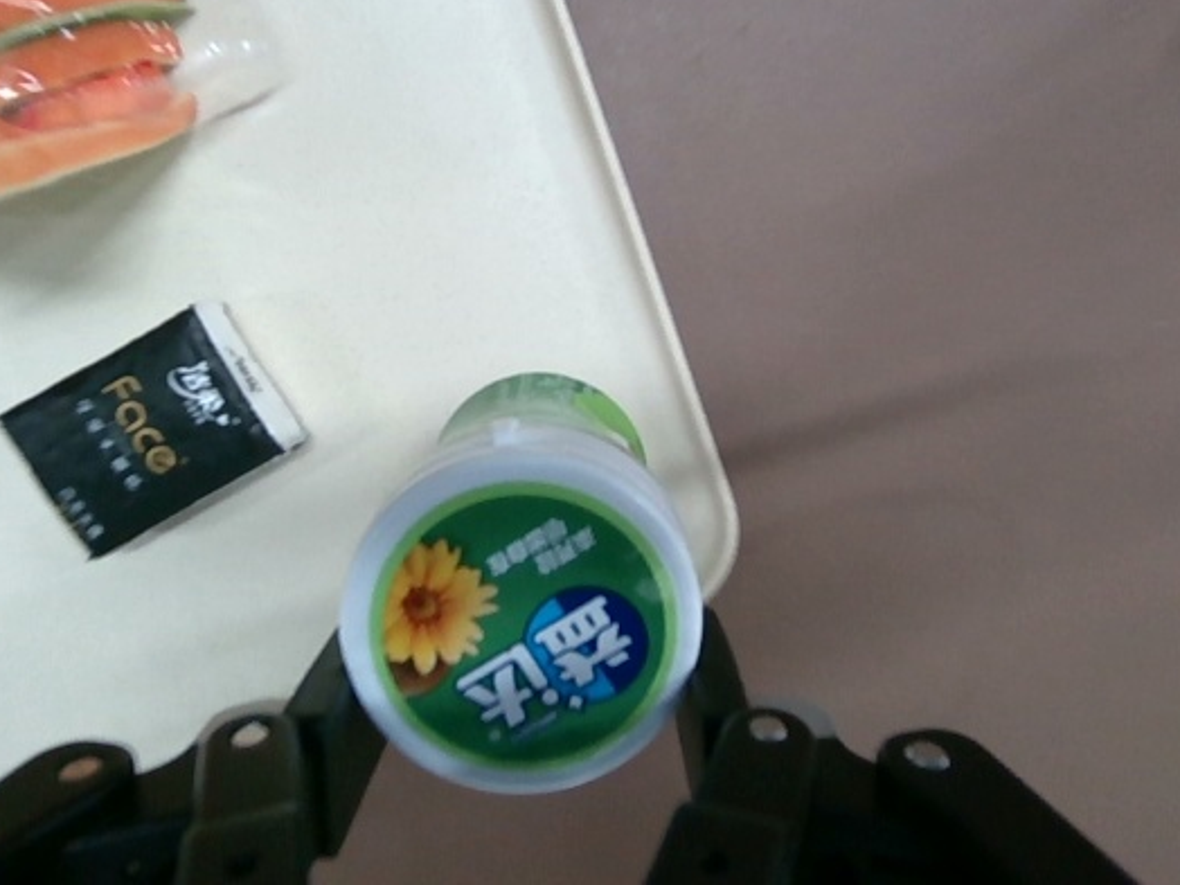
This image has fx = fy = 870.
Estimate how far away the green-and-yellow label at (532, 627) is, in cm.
13.2
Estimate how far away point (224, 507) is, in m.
0.297
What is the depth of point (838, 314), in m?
0.297
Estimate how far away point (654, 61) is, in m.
0.284
